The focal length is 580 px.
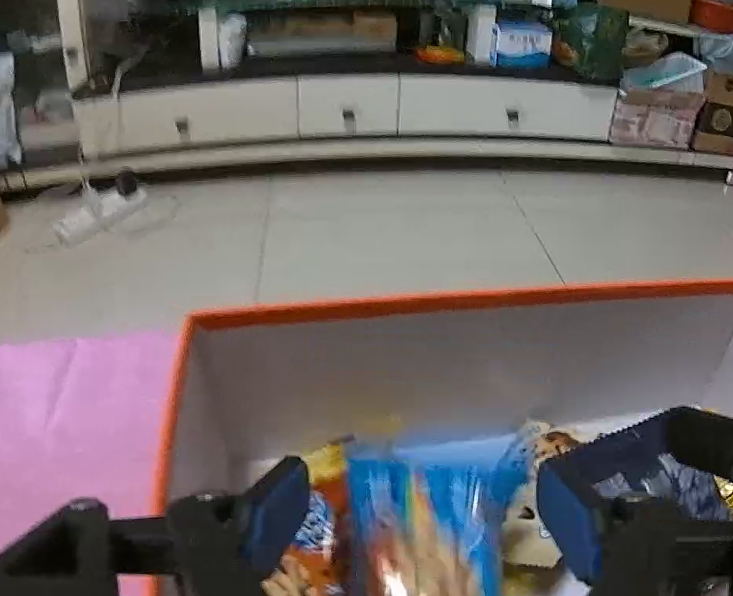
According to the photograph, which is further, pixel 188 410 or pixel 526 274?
pixel 526 274

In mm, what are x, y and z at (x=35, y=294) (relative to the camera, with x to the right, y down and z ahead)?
(-704, -15, 1088)

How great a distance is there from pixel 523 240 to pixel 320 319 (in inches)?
41.53

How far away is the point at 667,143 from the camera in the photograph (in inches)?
55.01

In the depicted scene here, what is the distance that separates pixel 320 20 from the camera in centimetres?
133.3

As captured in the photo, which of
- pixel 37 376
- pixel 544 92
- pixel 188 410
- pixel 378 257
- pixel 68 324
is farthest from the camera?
pixel 544 92

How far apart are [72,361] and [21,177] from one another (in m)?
1.293

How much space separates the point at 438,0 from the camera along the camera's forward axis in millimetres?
1280

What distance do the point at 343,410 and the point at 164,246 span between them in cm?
104.3

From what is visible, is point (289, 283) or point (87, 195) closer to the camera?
point (289, 283)

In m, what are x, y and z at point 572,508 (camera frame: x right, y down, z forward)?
(0.041, 0.042, 0.106)

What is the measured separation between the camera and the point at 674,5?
128.4cm

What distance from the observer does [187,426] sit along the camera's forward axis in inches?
8.26

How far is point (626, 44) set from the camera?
131.5 centimetres

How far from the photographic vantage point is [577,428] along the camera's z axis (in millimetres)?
297

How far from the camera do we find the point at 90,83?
1283mm

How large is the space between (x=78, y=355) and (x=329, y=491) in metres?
0.229

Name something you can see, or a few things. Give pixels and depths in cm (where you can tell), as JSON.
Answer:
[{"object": "blue cookie pack", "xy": [427, 527]}, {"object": "pink tablecloth", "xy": [10, 387], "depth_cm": 33.5}, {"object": "orange box", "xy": [477, 299], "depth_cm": 24.6}]
